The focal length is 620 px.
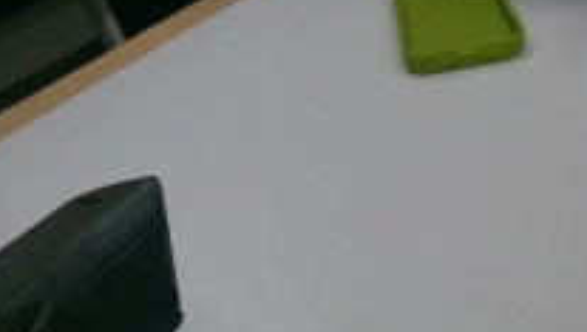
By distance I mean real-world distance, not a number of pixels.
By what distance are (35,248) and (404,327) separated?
16.7cm

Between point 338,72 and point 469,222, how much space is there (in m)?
0.182

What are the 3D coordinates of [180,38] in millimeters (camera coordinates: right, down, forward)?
(-88, -102, 539)

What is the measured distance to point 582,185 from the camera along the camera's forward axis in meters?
0.257

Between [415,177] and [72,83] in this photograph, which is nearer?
[415,177]

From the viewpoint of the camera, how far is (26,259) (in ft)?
0.245

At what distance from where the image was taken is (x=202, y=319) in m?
0.256

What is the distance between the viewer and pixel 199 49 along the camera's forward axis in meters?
0.508

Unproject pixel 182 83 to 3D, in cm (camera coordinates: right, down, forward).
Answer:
(-7.4, -5.6, 46.1)

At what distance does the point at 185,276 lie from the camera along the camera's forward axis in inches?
11.13

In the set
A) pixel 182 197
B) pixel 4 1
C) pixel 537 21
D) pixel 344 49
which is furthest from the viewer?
pixel 4 1

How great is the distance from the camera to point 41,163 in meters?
0.411

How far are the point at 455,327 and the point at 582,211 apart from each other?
0.081 m

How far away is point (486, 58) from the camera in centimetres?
37.0

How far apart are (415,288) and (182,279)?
0.106 meters

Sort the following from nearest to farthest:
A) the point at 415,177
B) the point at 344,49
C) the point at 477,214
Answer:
the point at 477,214 < the point at 415,177 < the point at 344,49

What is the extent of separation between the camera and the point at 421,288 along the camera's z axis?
9.24 inches

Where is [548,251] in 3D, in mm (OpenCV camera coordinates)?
(101, 33, 231)

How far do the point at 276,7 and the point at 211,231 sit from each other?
0.294 meters

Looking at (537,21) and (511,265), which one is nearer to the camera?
(511,265)

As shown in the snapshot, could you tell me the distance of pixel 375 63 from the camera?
410 mm

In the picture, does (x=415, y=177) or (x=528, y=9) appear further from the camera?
(x=528, y=9)
